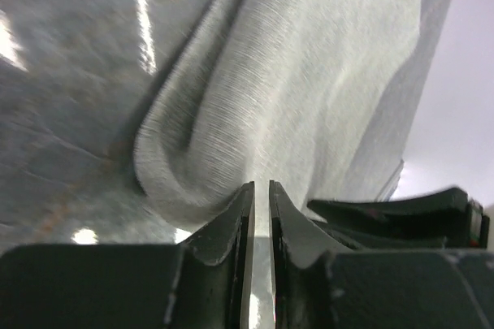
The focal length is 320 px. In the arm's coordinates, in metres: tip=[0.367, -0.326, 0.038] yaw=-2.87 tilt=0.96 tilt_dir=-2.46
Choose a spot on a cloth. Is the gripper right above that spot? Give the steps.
Cloth: at (271, 92)
Spot straight below the gripper: (244, 181)
Offset right in the image ≈ 0.031 m
Offset up in the image ≈ 0.035 m
Image right, in the arm's axes = (cos(yaw), sin(yaw)) = (cos(-2.87), sin(-2.87)) = (-0.963, -0.268)
Image up, in the arm's axes = (-sin(yaw), cos(yaw)) = (0.268, -0.963)
Move = offset right × image right + offset up × image up = 0.031 × (-0.963, -0.268) + 0.035 × (0.268, -0.963) = (-0.020, -0.042) m
Target = tip + move = (0.367, -0.326) + (-0.020, -0.042) = (0.347, -0.368) m
Length of the move = √((-0.020)² + (-0.042)²) = 0.047 m
Lined up (within 0.02 m)? 0.047 ≥ 0.02, so no
